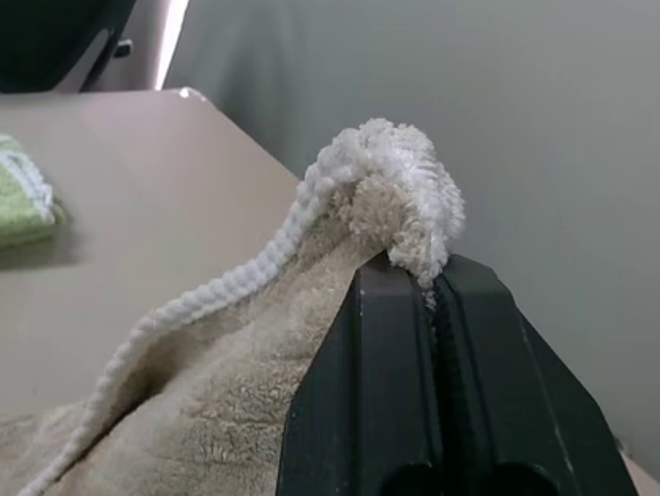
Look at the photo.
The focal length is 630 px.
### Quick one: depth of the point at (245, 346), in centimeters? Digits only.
12.0

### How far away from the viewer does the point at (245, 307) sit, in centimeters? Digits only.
12.8

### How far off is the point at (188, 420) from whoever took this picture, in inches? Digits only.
4.9

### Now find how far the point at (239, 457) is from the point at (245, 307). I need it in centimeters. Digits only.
2.8

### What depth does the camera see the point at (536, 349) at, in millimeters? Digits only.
72

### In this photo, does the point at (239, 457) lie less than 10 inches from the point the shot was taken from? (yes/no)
yes

